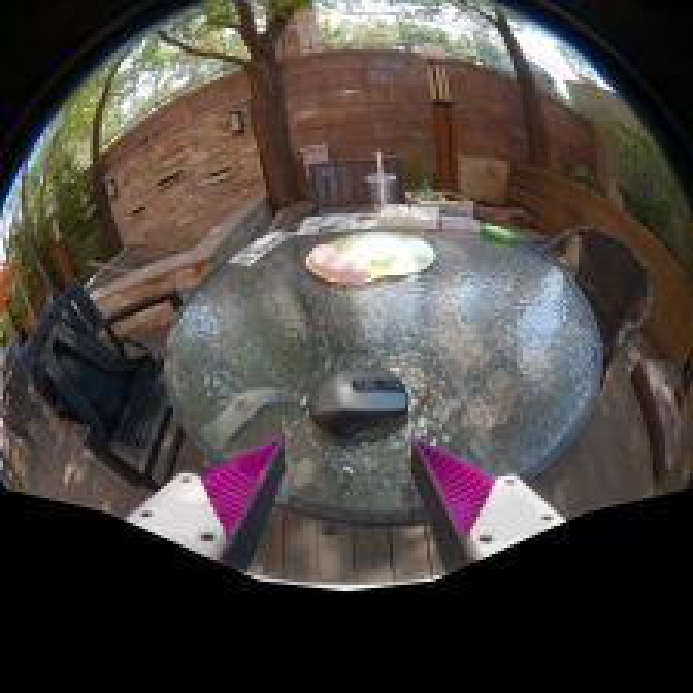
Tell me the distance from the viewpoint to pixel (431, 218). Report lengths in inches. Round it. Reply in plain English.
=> The camera sees pixel (431, 218) at a depth of 23in.
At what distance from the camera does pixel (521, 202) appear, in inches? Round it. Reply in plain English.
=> The depth of pixel (521, 202) is 103in.
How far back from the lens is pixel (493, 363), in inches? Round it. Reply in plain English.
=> The estimated depth of pixel (493, 363) from the camera is 11in.
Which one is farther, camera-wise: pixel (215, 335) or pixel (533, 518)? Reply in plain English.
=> In this photo, of pixel (215, 335) and pixel (533, 518), the more distant one is pixel (215, 335).
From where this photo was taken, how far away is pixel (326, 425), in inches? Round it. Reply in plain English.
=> From the viewpoint of this photo, pixel (326, 425) is 9in away.
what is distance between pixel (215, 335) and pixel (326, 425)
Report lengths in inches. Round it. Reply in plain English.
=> A straight line from pixel (215, 335) to pixel (326, 425) would be 10in long.
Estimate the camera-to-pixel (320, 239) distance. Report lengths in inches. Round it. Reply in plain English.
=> The range from the camera to pixel (320, 239) is 24in.
